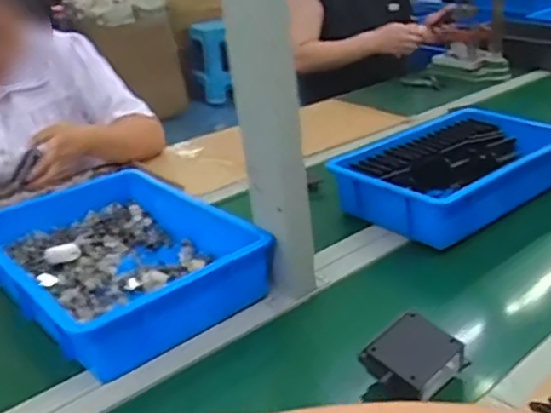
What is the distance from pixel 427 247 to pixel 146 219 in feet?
1.603

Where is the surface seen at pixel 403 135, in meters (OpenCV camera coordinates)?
(0.251, -0.139, 1.218)

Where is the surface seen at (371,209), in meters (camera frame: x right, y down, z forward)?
(0.166, 0.004, 1.076)

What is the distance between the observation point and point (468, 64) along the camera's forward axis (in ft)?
6.186

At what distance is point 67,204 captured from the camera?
114.1 centimetres

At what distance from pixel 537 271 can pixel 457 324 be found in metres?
0.210

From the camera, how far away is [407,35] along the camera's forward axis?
6.776 ft

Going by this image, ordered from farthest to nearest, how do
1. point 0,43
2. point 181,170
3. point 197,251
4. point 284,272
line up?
point 181,170 → point 0,43 → point 197,251 → point 284,272

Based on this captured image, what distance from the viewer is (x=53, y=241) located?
110.1 centimetres

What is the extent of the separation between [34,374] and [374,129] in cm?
88.5

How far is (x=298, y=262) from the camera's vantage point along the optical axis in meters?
0.892

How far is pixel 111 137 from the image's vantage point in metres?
1.383

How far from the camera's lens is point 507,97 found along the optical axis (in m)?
2.008

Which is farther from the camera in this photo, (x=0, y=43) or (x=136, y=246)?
(x=0, y=43)

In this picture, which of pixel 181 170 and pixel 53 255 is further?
pixel 181 170

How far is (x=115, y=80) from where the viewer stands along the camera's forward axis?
1.514m

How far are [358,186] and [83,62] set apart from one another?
2.336 feet

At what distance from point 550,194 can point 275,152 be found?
0.626 metres

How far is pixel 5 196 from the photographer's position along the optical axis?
1.410m

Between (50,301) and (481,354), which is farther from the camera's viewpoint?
(481,354)

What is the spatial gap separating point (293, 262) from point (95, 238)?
1.267 feet

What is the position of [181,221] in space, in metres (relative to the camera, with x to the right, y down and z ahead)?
(-0.148, 0.026, 1.100)

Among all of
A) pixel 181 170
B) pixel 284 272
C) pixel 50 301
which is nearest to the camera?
pixel 50 301
